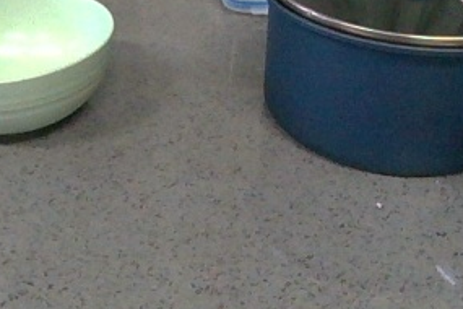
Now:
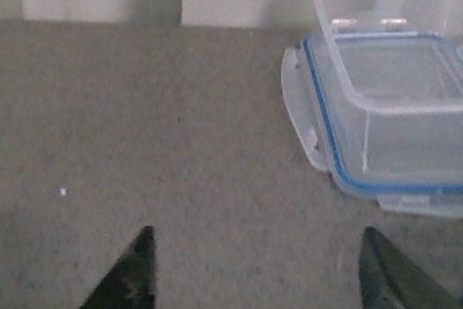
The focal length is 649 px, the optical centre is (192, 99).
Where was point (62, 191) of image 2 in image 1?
hidden
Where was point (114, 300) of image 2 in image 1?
on the gripper
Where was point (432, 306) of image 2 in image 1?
on the gripper
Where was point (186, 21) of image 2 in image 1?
out of view
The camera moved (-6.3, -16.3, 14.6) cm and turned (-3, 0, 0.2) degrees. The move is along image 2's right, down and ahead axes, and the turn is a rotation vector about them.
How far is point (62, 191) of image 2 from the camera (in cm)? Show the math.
Same point in image 1: hidden, so can't triangulate
Estimated depth ≈ 40.9 cm
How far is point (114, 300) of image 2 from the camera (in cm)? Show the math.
Same point in image 1: it moves with the camera, so can't triangulate
Estimated depth ≈ 8.2 cm
